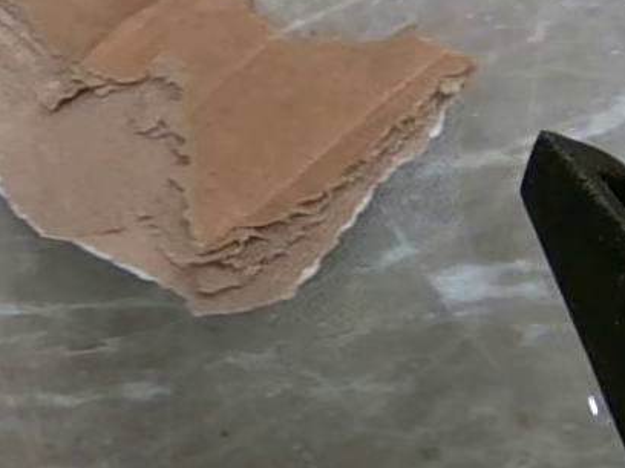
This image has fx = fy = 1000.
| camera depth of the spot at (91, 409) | 7 inches |
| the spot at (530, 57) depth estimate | 7 inches |
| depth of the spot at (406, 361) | 7 inches |
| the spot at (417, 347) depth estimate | 7 inches |
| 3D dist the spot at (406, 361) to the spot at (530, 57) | 2 inches |
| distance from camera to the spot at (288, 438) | 7 inches |
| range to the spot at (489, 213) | 7 inches |
